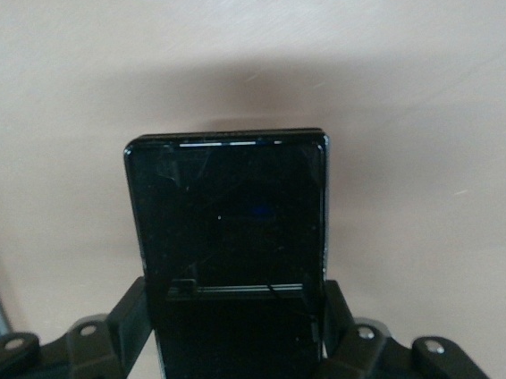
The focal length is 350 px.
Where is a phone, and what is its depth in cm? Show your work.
Pixel: (230, 205)
Endpoints: (141, 254), (325, 254)
Size in pixels = 325 - 141 = 184 px
Physical size: about 6.9 cm
Distance from the camera = focal length * physical size / size in pixels = 350 * 6.9 / 184 = 13.1 cm
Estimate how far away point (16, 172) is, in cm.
20.4
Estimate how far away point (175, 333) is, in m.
0.14
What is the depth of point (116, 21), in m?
0.17
